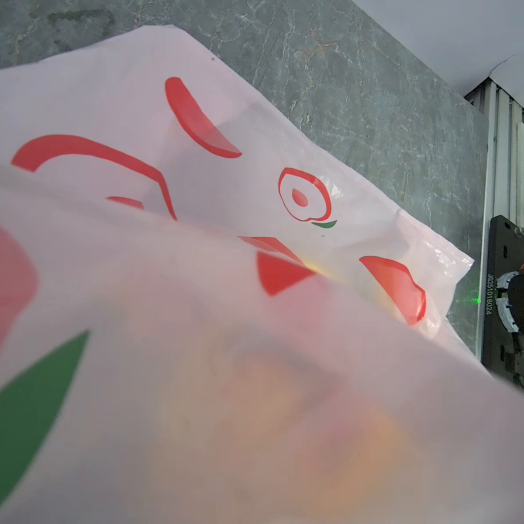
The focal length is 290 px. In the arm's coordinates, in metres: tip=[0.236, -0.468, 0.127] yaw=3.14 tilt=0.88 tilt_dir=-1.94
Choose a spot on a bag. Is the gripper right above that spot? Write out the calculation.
Bag: pixel (141, 112)
Where the gripper would land: (226, 397)
Error right in the image ≈ -0.074 m
Error up in the image ≈ 0.174 m
Image right, in the arm's axes = (cos(yaw), sin(yaw)) = (cos(3.14), sin(3.14)) = (-1.000, 0.002)
Image up, in the arm's axes = (-sin(yaw), cos(yaw)) = (-0.002, -1.000)
Move = error right * image right + error up * image up = -0.074 * (-1.000, 0.002) + 0.174 * (-0.002, -1.000) = (0.074, -0.174) m
Goal = tip + move = (0.236, -0.468) + (0.074, -0.174) = (0.310, -0.642) m
Length of the move = sqrt(0.074^2 + (-0.174)^2) = 0.189 m
Lined up (within 0.02 m)? 0.189 >= 0.02, so no
